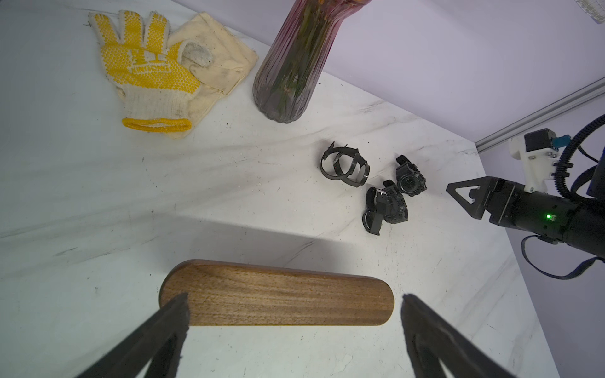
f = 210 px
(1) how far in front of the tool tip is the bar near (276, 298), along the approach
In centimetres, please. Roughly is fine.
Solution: About 8 centimetres
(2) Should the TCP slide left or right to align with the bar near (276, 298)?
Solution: Left
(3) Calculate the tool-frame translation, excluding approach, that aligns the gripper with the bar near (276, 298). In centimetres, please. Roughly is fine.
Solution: Left 2 centimetres, down 10 centimetres
